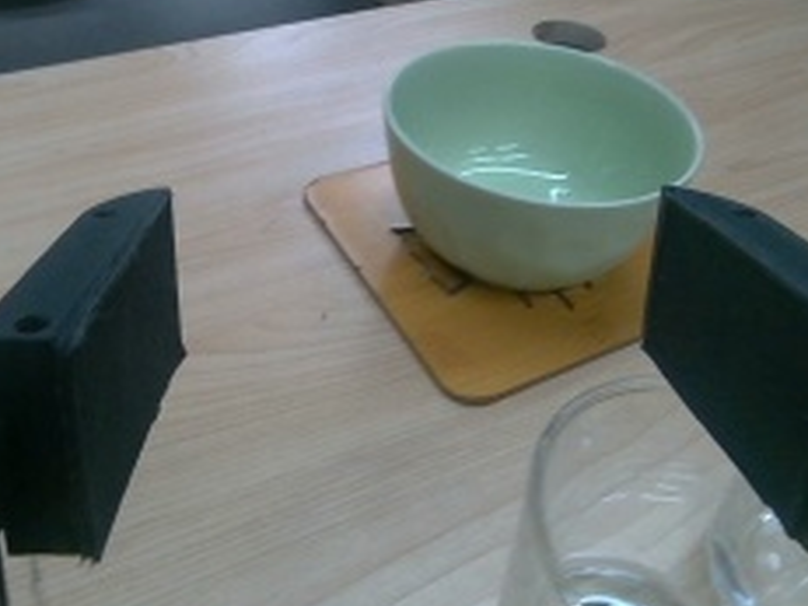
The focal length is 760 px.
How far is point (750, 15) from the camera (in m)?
0.549
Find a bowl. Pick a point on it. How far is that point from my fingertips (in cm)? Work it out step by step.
Where the fingertips would meet: at (403, 245), depth ≈ 11.4 cm
Bowl: at (543, 138), depth ≈ 34.9 cm
Ahead = object depth - fingertip depth = 34.9 - 11.4 = 23.5 cm
Right of the fingertips ≈ 8.5 cm
Down from the fingertips ≈ -3.4 cm
Straight-line distance = √(ahead² + right² + down²) = √(23.5² + 8.5² + (-3.4)²) = 25.2 cm
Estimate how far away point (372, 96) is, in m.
0.433
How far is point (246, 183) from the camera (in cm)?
36.2
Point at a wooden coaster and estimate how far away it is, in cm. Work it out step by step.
Position in the image: (491, 338)
Opposite edges: (351, 261), (625, 345)
Span in the image = √((625 - 351)² + (345 - 261)²) = 287 px
True span ≈ 11.2 cm
Depth = focal length · true span / span in the image = 760 · 11.2 / 287 = 29.7 cm
